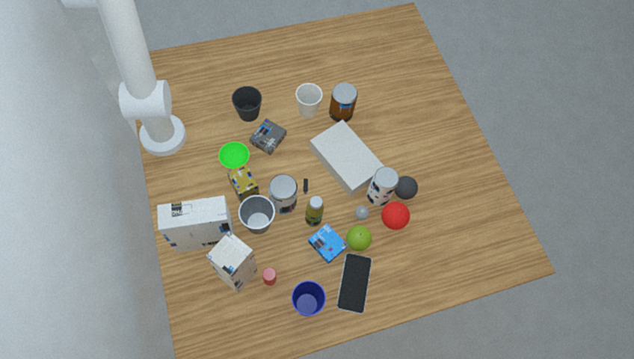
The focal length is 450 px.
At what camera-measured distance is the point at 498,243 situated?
1.223 m

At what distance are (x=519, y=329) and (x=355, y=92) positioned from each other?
3.858ft

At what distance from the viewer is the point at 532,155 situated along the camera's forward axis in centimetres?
208.2

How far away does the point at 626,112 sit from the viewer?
2.224m

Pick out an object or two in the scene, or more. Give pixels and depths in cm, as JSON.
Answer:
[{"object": "box", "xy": [194, 223], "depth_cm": 99.6}, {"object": "phone", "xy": [354, 283], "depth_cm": 114.2}, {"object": "cup", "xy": [247, 102], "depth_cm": 134.3}]

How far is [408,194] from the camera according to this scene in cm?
121.0

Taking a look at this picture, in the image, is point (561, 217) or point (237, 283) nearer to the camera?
point (237, 283)

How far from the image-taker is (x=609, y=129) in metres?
2.172

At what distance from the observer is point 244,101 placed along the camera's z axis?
4.388 feet

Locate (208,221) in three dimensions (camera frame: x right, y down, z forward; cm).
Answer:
(-24.2, 9.3, 100.0)

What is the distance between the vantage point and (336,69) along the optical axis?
4.719 feet

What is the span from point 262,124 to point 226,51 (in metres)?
0.319

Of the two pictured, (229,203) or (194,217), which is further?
(229,203)

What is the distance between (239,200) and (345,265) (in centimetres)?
33.3

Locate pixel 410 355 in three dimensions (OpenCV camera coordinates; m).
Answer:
(0.349, 0.661, 1.674)

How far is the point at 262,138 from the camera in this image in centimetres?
128.1

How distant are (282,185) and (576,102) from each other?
1808mm

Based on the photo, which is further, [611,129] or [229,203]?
[611,129]
